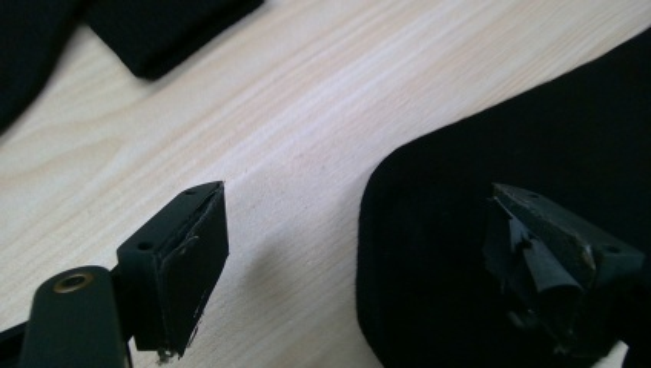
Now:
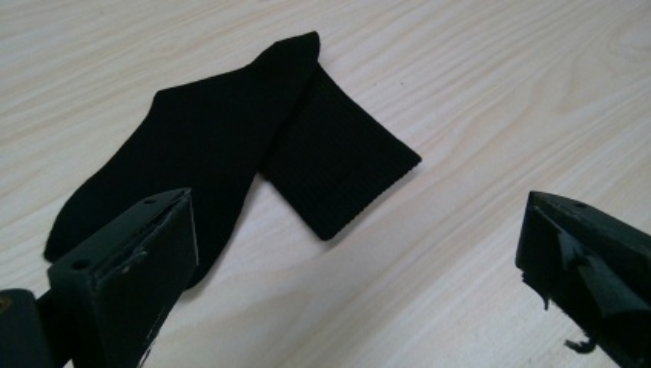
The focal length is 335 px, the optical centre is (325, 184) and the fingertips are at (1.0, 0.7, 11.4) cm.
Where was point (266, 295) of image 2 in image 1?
[73, 145]
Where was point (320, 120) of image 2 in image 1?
out of view
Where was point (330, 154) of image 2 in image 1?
out of view
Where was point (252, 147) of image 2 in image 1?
out of view
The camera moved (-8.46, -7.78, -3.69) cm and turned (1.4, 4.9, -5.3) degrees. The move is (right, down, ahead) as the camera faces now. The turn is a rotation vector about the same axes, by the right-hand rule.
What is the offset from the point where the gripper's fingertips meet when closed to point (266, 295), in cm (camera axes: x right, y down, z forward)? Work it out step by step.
Same point in image 1: (73, 145)
Lens distortion: small
Without the rotation = (73, 145) rotated by (-1.4, -4.9, 5.3) degrees = (31, 125)
Parallax in x = 31 - 266 = -235 px
Pixels from centre = 31 - 325 = -294 px
Depth = (focal length * move right - pixels from centre * move ahead) / parallax = (335 * (-8.46) - (-294) * (-3.69)) / (-235) = (-2834.1 - 1084.86) / (-235) = -3918.96 / (-235) = 16.7 cm
Right of the camera = (x - centre x) * depth / focal length = (266 - 325) * 16.7 / 335 = -2.9 cm
Down from the camera = (y - centre y) * depth / focal length = (295 - 184) * 16.7 / 335 = 5.5 cm
From the fingertips = (right, down, depth) - fingertips = (-2.9, 5.5, 16.7) - (1.0, 0.7, 11.4) = (-3.9, 4.8, 5.3) cm
Between the fingers? no
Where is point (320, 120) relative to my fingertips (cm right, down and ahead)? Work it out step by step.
Same point in image 1: out of view, so can't triangulate
Estimated depth ~ 19.8 cm
Right of the camera = (x - centre x) * depth / focal length = (320 - 325) * 19.8 / 335 = -0.3 cm
Down from the camera = (y - centre y) * depth / focal length = (120 - 184) * 19.8 / 335 = -3.8 cm
From the fingertips = (right, down, depth) - fingertips = (-0.3, -3.8, 19.8) - (1.0, 0.7, 11.4) = (-1.3, -4.5, 8.4) cm
Between the fingers? no
